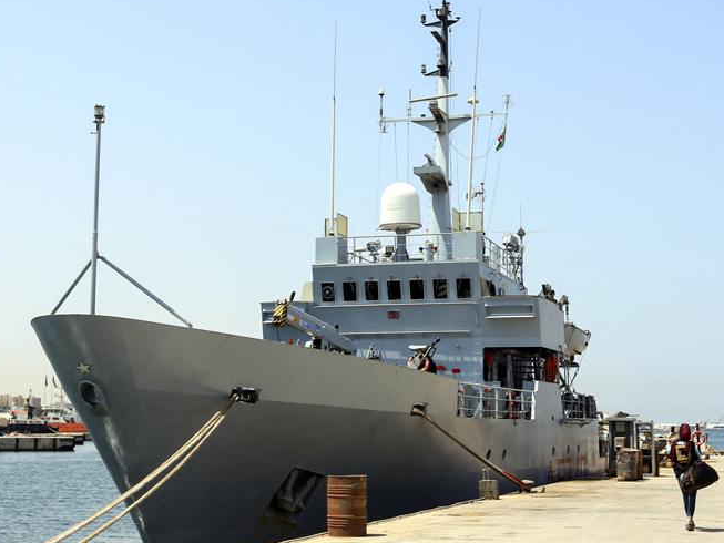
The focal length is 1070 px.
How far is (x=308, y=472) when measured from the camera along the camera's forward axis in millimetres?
16637

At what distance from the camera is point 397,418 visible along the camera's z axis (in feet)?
60.1

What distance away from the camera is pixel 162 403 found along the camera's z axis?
14116 millimetres

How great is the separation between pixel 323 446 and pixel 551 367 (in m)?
12.4

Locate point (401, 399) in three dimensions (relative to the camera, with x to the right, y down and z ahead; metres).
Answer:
(0.69, 2.21, 18.41)

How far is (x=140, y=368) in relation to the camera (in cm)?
1384

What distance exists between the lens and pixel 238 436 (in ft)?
49.0

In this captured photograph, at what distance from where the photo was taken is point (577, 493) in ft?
71.6

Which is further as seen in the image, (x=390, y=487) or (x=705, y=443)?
(x=705, y=443)

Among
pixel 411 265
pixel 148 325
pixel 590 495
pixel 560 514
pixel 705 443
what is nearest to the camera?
pixel 148 325

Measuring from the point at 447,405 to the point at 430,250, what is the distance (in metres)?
6.80

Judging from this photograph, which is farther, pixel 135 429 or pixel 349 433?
pixel 349 433

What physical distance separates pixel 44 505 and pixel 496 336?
25.4 m

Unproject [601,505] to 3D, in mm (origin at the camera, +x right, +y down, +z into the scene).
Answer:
(4157, 4076, 18359)

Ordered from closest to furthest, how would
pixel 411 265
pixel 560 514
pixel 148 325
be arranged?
pixel 148 325
pixel 560 514
pixel 411 265

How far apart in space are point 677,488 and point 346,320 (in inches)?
332

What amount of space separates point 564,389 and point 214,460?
1807 cm

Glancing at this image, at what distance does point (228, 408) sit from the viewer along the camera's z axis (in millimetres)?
14540

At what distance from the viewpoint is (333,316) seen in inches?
992

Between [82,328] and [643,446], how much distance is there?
24.5 meters

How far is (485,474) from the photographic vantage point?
20370mm

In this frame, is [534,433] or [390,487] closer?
[390,487]

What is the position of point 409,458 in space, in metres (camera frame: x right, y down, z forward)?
(0.86, 3.35, 19.12)
